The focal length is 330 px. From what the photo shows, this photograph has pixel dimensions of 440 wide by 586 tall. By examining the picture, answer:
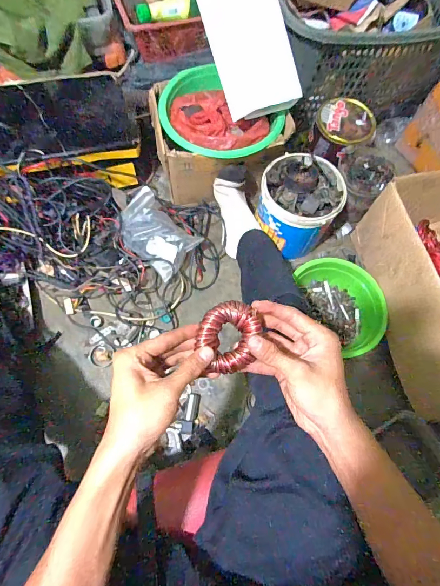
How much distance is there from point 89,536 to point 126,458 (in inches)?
2.69

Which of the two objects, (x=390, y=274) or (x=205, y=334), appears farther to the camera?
(x=390, y=274)

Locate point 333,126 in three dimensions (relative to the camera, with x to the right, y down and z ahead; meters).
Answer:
(0.286, -0.419, 0.827)

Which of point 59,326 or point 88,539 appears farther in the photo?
point 59,326

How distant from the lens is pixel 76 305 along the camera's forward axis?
30.32 inches

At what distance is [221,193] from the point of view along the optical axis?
76.7cm

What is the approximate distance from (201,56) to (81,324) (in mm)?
704

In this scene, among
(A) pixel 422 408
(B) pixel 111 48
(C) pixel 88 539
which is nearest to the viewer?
(C) pixel 88 539

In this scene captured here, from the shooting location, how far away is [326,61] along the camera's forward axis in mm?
766

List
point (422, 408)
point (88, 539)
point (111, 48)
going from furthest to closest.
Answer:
point (111, 48)
point (422, 408)
point (88, 539)

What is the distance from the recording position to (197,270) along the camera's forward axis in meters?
0.819

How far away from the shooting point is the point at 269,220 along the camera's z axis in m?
0.738

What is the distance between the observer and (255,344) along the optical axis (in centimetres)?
32.6

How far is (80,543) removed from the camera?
0.268 meters

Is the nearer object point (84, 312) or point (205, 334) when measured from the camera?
point (205, 334)

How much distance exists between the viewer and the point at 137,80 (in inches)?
29.63

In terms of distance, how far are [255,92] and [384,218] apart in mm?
388

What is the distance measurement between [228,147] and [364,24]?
427mm

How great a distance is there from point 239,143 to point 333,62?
32.6 centimetres

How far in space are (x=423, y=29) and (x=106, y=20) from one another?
76.2 centimetres

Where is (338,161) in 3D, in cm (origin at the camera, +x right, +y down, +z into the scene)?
(29.7, -33.0, 82.6)

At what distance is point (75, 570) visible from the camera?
266 millimetres

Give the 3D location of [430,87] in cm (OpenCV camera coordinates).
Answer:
(54.8, -53.7, 85.9)
